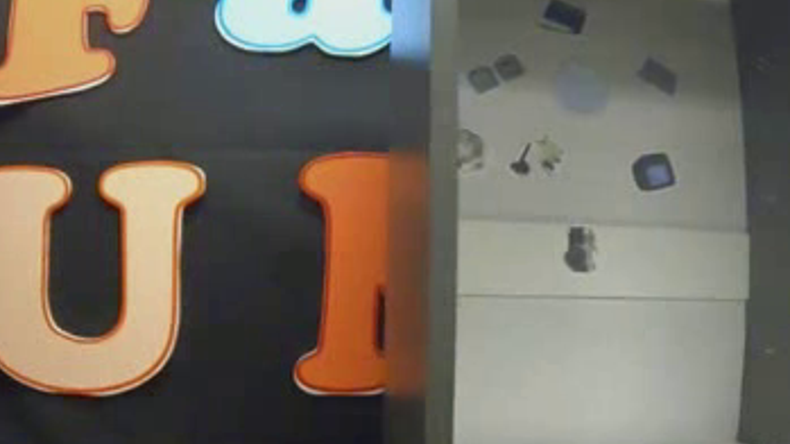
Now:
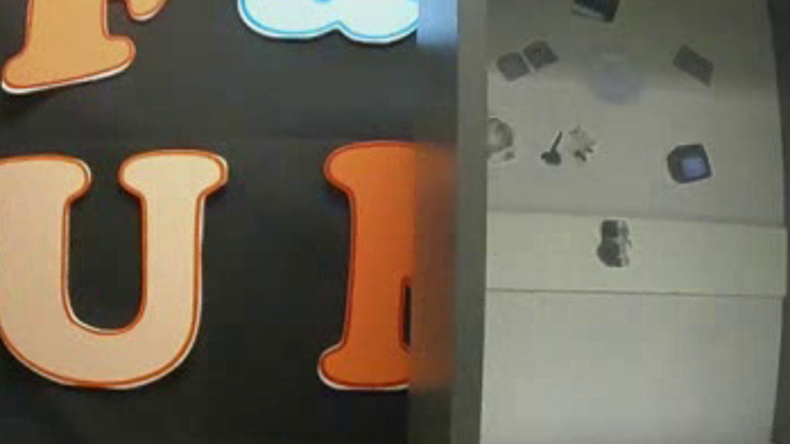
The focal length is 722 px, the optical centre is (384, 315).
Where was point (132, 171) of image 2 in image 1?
[111, 181]
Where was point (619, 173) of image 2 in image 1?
[585, 181]
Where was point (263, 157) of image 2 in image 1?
[240, 168]
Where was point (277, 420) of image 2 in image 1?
[254, 424]
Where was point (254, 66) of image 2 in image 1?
[231, 79]
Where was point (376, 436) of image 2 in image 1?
[352, 439]
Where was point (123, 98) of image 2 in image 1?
[103, 110]
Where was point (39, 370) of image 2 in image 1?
[20, 378]
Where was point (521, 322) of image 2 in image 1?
[492, 327]
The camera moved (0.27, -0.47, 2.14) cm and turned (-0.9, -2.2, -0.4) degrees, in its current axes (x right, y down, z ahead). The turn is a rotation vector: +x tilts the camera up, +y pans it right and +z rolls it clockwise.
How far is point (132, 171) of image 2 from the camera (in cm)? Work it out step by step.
Match in image 1: (111, 181)
Lens distortion: too large to triangulate
Depth by eye ~ 78.8 cm
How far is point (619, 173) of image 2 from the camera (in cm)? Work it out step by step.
Match in image 1: (585, 181)
Lens distortion: too large to triangulate
Depth by eye ~ 63.7 cm
